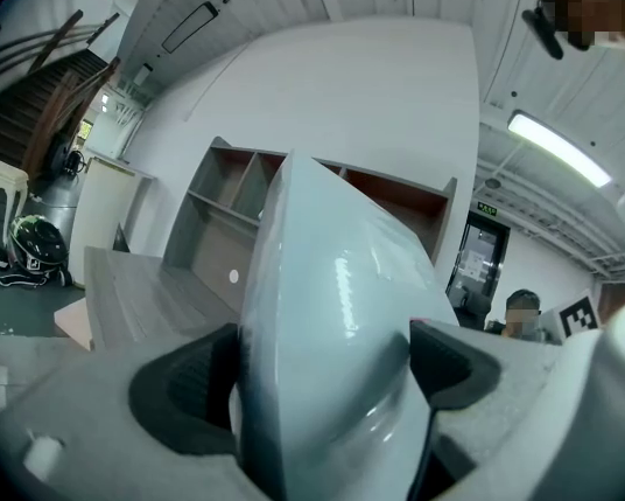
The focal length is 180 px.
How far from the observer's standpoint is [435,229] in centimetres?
34.6

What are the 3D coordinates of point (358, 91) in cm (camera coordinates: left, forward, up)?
(-18.3, 57.0, 67.6)

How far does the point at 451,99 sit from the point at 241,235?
98.4cm

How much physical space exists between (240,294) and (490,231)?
401.3 cm

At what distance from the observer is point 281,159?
19.81 inches

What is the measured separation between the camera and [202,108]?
1073mm

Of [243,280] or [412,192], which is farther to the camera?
[243,280]

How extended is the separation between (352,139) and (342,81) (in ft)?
1.308

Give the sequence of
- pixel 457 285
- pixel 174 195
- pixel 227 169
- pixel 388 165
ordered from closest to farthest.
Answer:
pixel 388 165 → pixel 227 169 → pixel 174 195 → pixel 457 285

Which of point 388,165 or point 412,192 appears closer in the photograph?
point 412,192

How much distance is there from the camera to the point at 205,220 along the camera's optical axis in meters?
0.744

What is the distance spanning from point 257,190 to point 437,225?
553 mm

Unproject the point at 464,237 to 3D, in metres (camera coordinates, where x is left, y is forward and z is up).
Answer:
(-2.783, 2.560, 0.208)

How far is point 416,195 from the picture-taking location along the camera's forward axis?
0.358 meters

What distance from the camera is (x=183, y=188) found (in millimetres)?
910

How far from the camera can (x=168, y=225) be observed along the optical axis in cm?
92.2

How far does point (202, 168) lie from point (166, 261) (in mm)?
424

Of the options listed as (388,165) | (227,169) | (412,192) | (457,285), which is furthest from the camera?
(457,285)

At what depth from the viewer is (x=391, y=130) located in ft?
1.639

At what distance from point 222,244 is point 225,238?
29 millimetres

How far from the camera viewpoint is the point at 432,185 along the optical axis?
0.433m

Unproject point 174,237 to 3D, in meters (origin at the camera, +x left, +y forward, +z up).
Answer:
(0.595, 0.662, 0.048)

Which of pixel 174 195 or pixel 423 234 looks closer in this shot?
pixel 423 234
